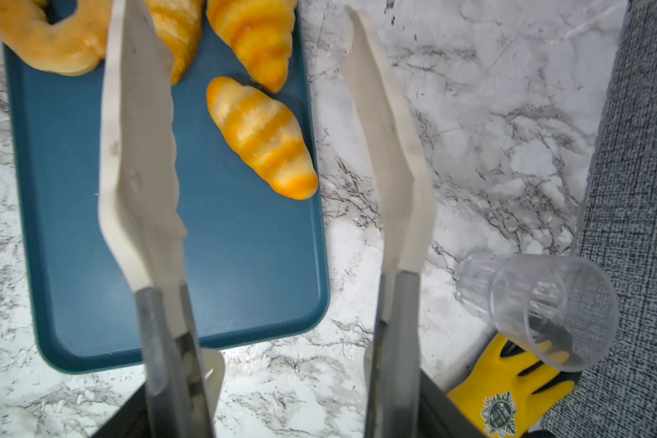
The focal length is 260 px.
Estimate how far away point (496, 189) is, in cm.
29.3
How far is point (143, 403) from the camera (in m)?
0.065
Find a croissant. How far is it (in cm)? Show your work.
Position in the image: (260, 137)
Edges: (214, 79), (317, 189)
Apparent span = √((317 - 214)² + (189 - 79)²) = 151 px
True span ≈ 12.9 cm
Depth = focal length · true span / apparent span = 260 · 12.9 / 151 = 22.2 cm
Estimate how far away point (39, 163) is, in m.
0.240
